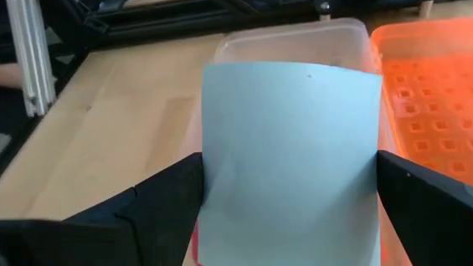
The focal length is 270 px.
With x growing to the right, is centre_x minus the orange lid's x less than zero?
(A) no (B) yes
B
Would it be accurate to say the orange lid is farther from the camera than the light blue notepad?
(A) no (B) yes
B
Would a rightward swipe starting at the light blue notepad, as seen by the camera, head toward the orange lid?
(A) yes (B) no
A
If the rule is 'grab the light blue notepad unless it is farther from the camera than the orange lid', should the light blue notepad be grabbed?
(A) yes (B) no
A
